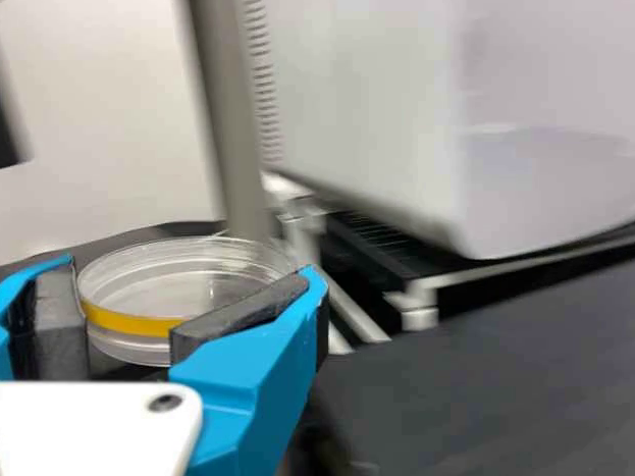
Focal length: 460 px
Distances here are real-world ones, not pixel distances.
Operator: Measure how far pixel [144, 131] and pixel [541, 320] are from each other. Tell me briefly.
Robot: Approximately 853 mm.
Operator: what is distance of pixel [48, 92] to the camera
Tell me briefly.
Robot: That's 837 mm.
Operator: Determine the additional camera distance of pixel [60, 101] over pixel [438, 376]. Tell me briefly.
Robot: Estimated 638 mm.
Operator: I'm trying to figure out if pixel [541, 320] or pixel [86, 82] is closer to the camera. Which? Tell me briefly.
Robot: Pixel [541, 320] is in front.
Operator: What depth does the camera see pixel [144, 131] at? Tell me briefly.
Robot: Somewhere near 915 mm.
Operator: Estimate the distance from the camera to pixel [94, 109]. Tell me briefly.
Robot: That's 871 mm.
